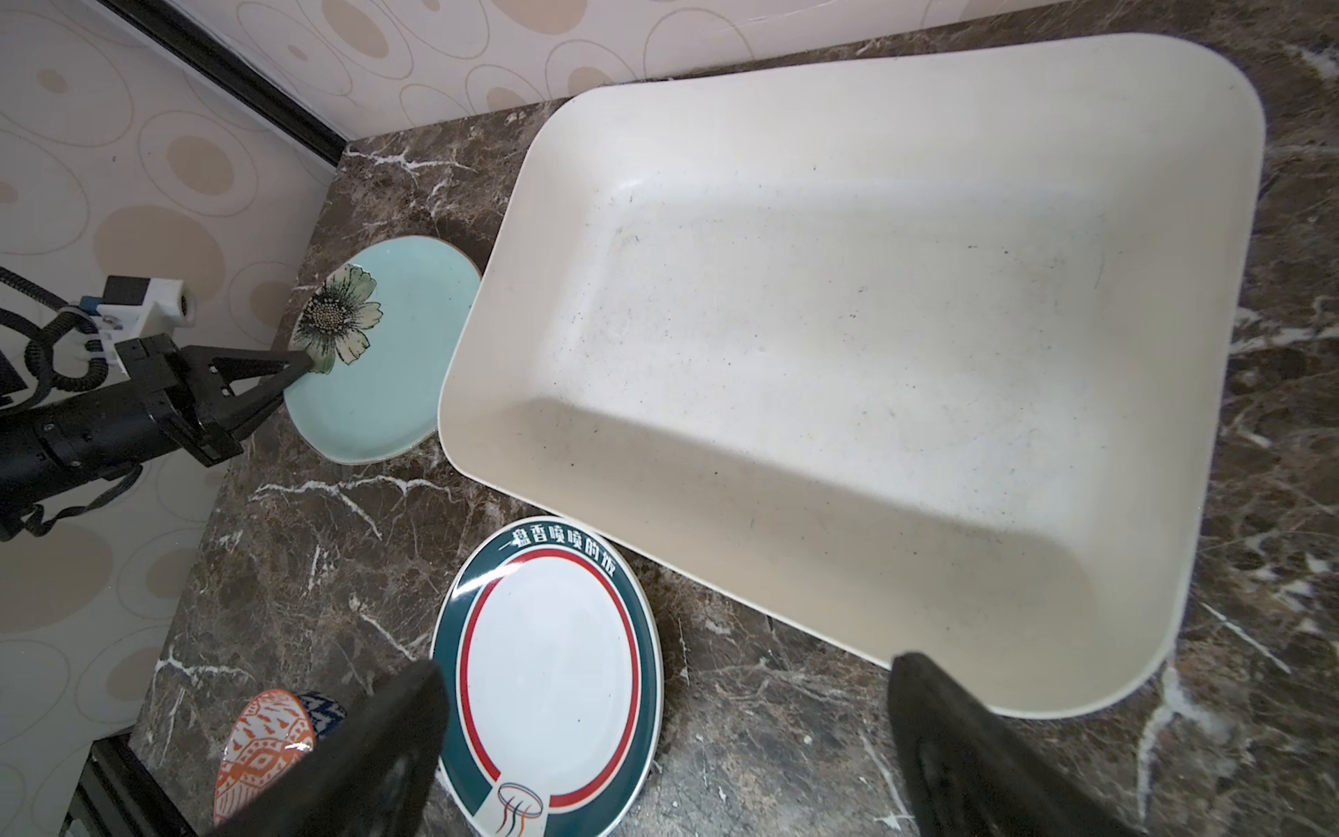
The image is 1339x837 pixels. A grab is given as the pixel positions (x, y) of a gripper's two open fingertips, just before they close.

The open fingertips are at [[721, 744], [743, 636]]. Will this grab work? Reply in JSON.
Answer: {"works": false, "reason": "misses"}

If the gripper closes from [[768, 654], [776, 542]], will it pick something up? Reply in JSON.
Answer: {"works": true}

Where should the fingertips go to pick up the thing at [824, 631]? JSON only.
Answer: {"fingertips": [[748, 619], [765, 559]]}

